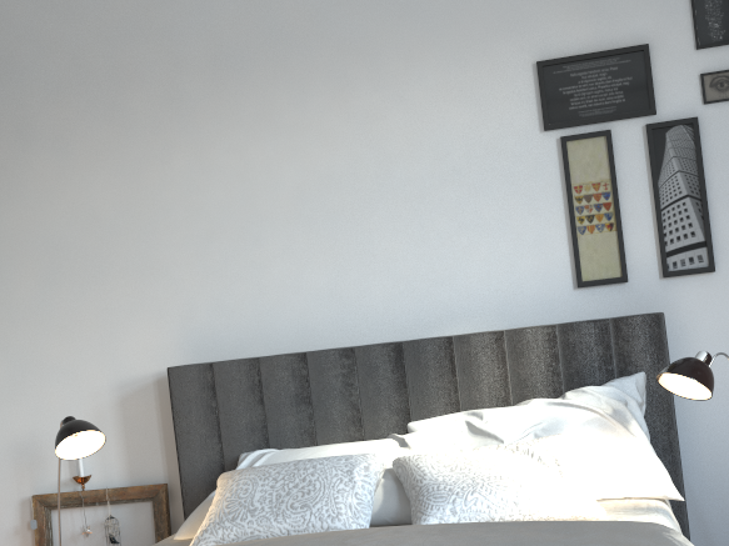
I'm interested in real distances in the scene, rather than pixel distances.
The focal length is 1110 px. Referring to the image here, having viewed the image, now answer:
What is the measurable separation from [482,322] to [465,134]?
0.64m

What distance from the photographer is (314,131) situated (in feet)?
12.8

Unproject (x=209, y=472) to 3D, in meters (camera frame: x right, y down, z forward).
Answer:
(-0.53, 0.68, 3.79)

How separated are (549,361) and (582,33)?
3.59ft

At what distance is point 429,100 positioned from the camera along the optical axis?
3.79 m

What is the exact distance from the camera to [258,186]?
3936 millimetres

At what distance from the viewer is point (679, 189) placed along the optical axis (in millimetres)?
3577

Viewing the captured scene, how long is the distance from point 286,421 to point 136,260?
0.85m

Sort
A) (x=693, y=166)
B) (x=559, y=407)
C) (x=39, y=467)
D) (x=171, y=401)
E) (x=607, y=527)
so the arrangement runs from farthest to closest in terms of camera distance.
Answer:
(x=39, y=467), (x=171, y=401), (x=693, y=166), (x=559, y=407), (x=607, y=527)

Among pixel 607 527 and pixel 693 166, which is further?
pixel 693 166

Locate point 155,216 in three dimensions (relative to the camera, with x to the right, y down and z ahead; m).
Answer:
(-0.75, -0.20, 4.03)

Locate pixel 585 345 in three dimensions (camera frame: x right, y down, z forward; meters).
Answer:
(0.70, 0.23, 3.49)

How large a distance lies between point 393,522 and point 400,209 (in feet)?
3.81

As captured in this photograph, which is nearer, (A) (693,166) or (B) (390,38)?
(A) (693,166)

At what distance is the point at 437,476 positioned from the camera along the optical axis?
2.99m

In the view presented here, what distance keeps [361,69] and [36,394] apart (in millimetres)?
1688

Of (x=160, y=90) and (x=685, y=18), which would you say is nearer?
(x=685, y=18)

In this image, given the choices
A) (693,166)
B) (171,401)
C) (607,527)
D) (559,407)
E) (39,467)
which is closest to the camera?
(607,527)

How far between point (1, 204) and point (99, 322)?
587mm

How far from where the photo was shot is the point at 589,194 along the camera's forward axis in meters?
3.65

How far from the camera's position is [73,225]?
410 centimetres

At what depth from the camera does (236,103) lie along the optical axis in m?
3.96

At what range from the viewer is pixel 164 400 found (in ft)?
13.1
